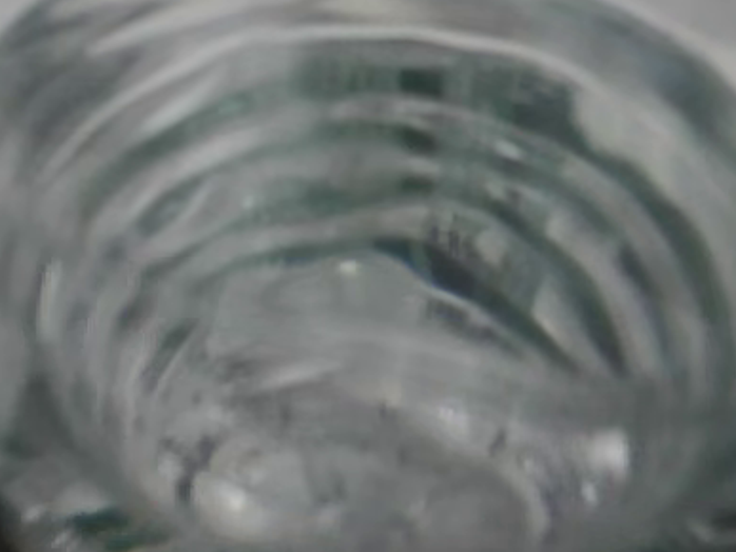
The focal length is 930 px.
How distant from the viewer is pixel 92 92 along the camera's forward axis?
0.258 metres

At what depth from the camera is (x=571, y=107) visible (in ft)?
0.898

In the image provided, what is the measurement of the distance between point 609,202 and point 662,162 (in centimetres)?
2.8

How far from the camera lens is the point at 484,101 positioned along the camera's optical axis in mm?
271

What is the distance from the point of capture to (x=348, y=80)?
0.273 m

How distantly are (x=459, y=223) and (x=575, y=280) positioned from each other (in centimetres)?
3.1

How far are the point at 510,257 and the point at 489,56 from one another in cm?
9.1

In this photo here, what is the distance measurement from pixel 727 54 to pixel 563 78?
6.1cm

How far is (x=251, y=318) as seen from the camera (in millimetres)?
197

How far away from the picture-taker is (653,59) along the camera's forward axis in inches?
11.66

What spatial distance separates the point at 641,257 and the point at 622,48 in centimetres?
9.7

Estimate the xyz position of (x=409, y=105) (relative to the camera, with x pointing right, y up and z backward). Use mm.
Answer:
(12, 49, -267)

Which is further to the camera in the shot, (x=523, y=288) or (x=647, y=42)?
(x=647, y=42)

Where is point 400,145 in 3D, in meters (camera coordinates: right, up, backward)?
(0.009, 0.036, -0.254)

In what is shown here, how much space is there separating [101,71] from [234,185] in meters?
0.062

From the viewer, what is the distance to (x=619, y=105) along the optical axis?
277mm

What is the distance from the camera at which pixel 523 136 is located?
262 millimetres

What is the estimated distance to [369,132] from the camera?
10.12 inches

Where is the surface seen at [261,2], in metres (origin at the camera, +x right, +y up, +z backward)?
(-0.034, 0.087, -0.292)
